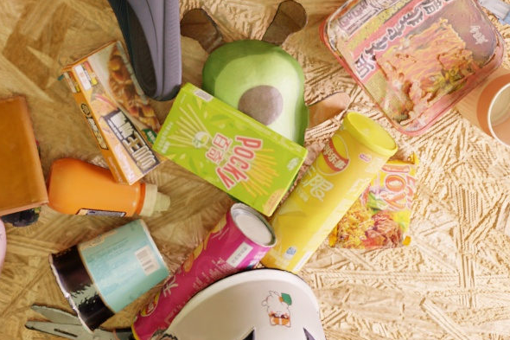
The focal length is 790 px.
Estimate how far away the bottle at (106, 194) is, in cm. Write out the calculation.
Edge pixels: (47, 194), (170, 199)
Physical span across the view ≈ 14.8 cm
Span in pixels = √((170 - 47)² + (199 - 194)²) = 123 px
Distance = focal length × physical span / span in pixels = 790 × 14.8 / 123 = 95.1 cm
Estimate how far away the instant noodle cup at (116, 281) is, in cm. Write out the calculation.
Edge pixels: (64, 296), (157, 248)
Physical span across the view ≈ 12.7 cm
Span in pixels = √((157 - 64)² + (296 - 248)²) = 105 px
Distance = focal length × physical span / span in pixels = 790 × 12.7 / 105 = 95.6 cm
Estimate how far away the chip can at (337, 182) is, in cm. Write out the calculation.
Edge pixels: (374, 120), (268, 267)
Physical span across the view ≈ 21.7 cm
Span in pixels = √((374 - 268)² + (267 - 120)²) = 181 px
Distance = focal length × physical span / span in pixels = 790 × 21.7 / 181 = 94.7 cm
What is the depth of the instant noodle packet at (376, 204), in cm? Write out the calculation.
Edge pixels: (390, 159), (390, 248)
Physical span across the view ≈ 11.2 cm
Span in pixels = 248 - 159 = 89 px
Distance = focal length × physical span / span in pixels = 790 × 11.2 / 89 = 99.4 cm
